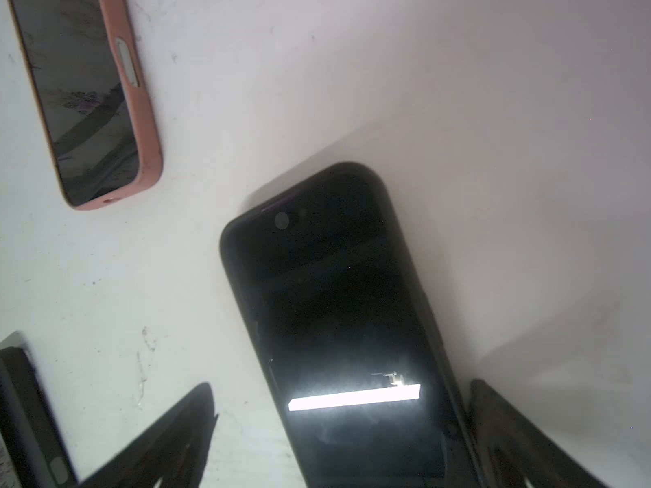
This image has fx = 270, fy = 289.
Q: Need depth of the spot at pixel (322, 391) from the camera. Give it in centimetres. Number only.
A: 10.9
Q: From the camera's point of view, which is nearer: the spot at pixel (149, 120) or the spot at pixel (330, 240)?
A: spot at pixel (330, 240)
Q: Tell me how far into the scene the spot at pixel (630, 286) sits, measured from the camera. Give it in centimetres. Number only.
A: 7.2
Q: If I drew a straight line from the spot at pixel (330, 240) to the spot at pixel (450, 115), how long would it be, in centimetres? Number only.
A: 5.3
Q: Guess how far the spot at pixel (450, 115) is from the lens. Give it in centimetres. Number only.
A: 8.4
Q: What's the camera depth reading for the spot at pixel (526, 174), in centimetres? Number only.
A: 7.8
